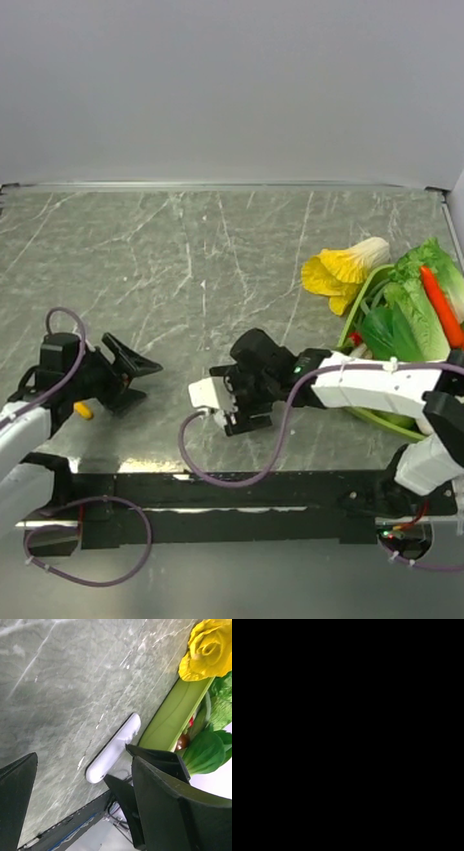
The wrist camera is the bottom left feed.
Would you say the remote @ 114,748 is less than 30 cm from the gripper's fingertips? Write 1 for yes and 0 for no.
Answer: 1
